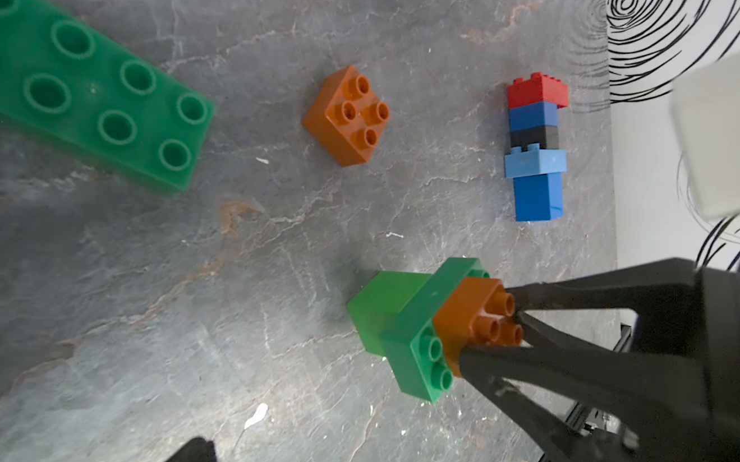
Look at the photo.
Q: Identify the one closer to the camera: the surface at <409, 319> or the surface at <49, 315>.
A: The surface at <49, 315>.
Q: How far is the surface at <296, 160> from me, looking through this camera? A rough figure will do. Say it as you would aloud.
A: One hundred eighty-three millimetres.
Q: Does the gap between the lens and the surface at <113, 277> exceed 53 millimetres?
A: Yes.
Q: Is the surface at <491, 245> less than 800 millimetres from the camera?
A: Yes.
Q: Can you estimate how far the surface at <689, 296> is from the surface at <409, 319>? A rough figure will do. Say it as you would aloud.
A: One hundred four millimetres.
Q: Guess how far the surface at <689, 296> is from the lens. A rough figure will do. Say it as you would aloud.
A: One hundred twenty-seven millimetres.
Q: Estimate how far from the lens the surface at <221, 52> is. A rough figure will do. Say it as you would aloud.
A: One hundred sixty millimetres.
